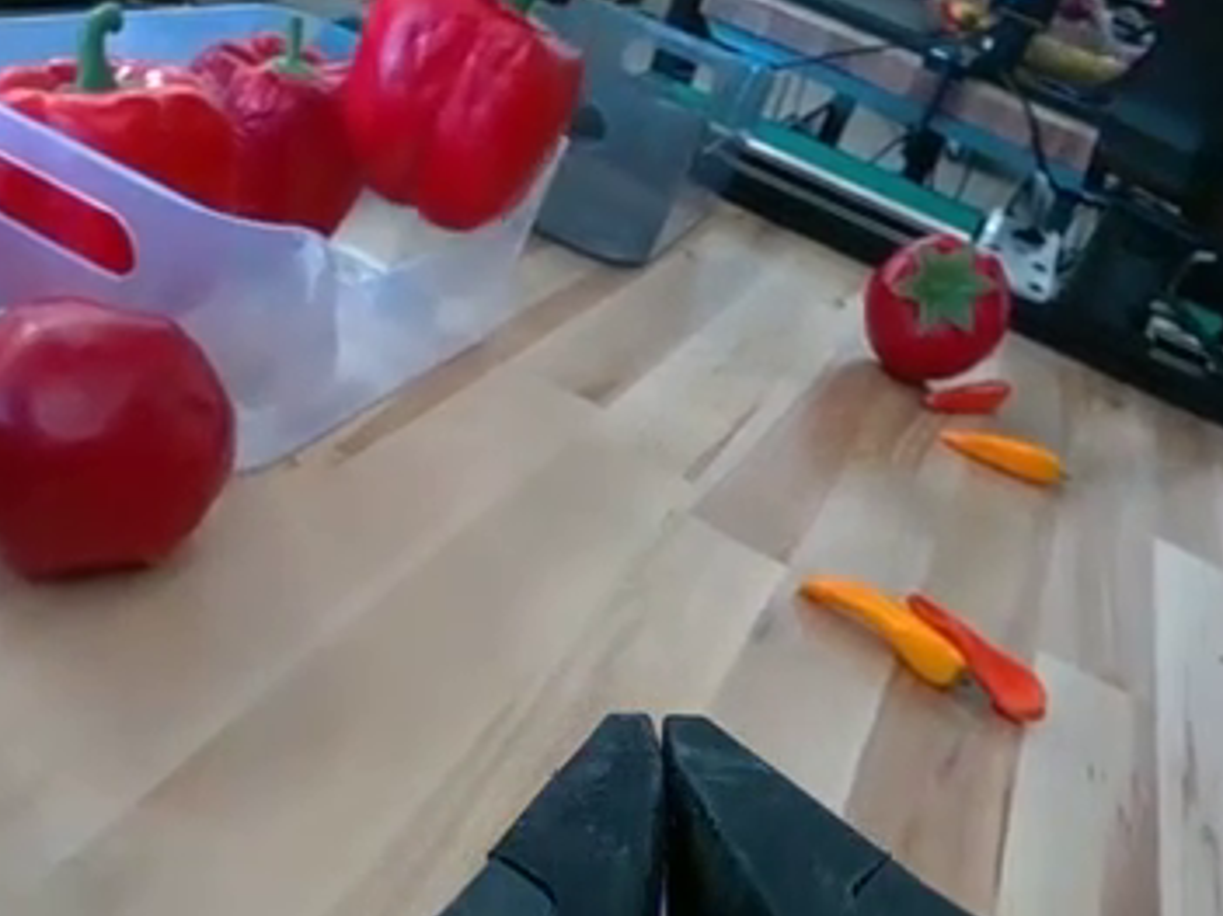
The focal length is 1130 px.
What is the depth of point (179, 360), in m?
0.263
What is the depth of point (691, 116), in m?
0.511
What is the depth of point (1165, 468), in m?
0.566
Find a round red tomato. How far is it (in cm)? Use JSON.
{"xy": [942, 304], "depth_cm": 51.8}
